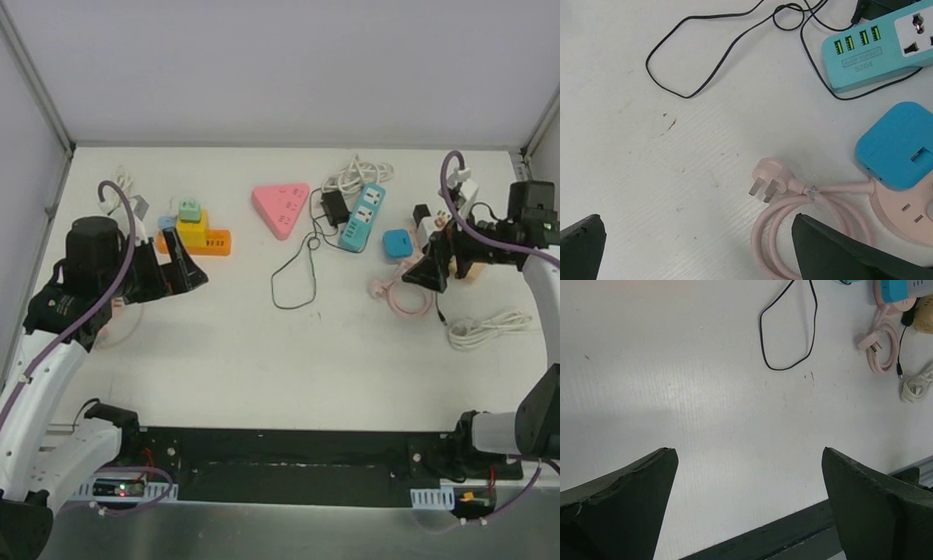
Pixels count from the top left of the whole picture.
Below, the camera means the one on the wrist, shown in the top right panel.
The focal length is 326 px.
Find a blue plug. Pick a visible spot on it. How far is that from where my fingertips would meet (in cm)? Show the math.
Where the fingertips would meet: pixel (699, 222), depth ≈ 14.9 cm
Blue plug: pixel (907, 143), depth ≈ 26.1 cm
Forward = object depth − fingertip depth = 26.1 − 14.9 = 11.2 cm
Right of the fingertips ≈ 16.7 cm
Down from the fingertips ≈ -5.0 cm
Distance = √(forward² + right² + down²) = √(11.2² + 16.7² + (-5.0)²) = 20.7 cm
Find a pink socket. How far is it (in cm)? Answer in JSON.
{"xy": [909, 212], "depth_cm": 26.8}
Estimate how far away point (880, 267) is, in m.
0.084
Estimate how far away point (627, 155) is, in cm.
38.5
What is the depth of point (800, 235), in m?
0.140
